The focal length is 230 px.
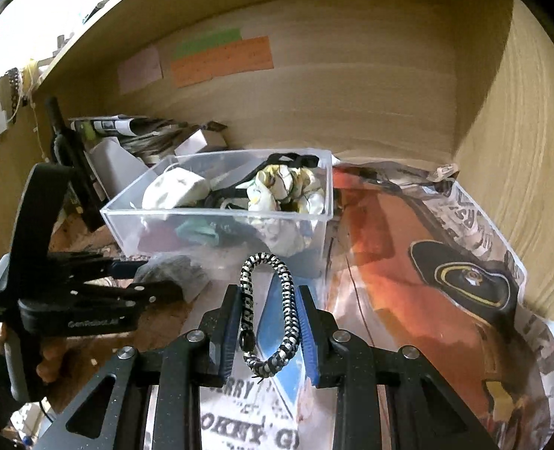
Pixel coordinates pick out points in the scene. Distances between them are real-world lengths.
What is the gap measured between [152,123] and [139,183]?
19.3 cm

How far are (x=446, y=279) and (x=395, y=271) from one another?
0.061 metres

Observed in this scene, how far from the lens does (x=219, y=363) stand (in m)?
0.065

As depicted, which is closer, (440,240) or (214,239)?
(214,239)

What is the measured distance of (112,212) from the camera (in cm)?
21.2

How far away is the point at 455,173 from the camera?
0.969ft

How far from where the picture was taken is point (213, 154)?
1.052ft

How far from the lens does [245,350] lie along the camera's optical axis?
0.349ft

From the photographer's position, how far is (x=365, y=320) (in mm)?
161

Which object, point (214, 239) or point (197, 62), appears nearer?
point (214, 239)

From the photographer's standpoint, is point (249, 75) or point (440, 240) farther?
point (249, 75)

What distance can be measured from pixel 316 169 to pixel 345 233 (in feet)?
0.265

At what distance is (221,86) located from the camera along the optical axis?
0.364 metres

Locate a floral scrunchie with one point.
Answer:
(287, 191)

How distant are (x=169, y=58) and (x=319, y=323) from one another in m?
0.513

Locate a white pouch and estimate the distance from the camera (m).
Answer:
(175,191), 0.262 m

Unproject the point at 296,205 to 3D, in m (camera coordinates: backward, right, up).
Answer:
(-0.224, 0.019, 0.019)

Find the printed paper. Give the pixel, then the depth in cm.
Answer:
(459, 288), 17.0 cm

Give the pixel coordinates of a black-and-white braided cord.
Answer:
[285,299]

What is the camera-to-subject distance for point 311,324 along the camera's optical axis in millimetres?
85

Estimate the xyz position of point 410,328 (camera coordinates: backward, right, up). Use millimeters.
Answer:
(-140, 102, -76)
